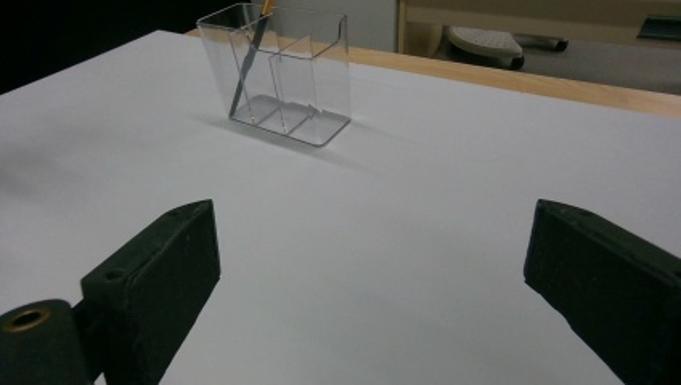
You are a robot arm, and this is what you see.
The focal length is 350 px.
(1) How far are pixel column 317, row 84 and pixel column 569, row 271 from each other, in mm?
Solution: 239 millimetres.
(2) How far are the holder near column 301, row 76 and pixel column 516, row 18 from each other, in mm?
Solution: 1261 millimetres.
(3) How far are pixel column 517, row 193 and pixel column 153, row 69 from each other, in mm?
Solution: 492 millimetres.
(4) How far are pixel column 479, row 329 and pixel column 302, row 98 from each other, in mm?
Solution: 217 millimetres.
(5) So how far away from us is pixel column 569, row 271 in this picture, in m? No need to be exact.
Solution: 0.08 metres.
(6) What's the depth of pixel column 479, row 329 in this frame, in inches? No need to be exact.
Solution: 8 inches.
